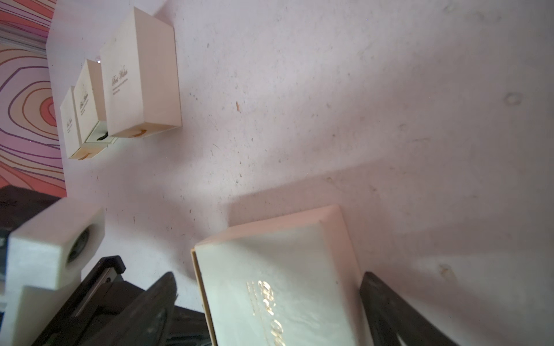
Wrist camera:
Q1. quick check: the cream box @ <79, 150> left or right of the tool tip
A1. left

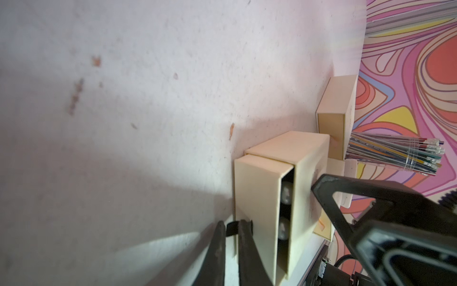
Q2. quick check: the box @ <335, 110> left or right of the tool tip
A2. right

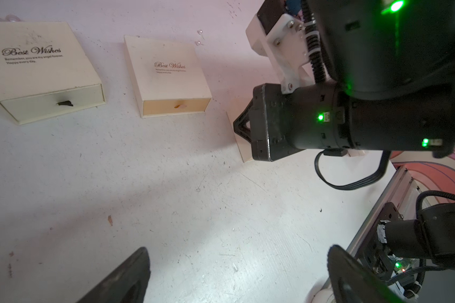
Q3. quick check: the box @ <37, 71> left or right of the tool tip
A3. left

